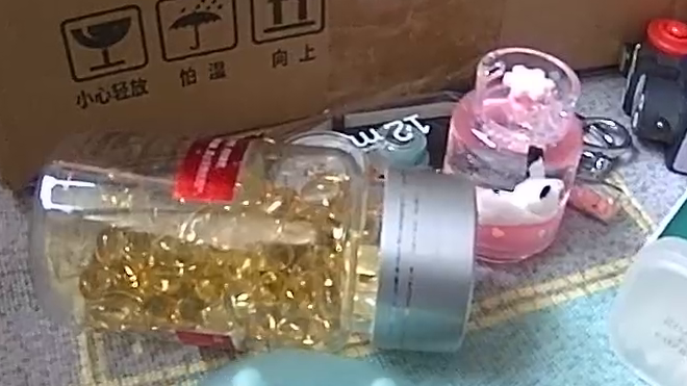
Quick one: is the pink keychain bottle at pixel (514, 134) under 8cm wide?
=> yes
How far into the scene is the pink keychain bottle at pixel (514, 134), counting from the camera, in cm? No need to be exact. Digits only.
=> 18
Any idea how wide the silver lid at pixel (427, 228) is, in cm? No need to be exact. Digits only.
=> 2
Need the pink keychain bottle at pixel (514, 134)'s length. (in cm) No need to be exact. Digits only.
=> 5
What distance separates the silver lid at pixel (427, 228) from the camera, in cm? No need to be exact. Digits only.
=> 15
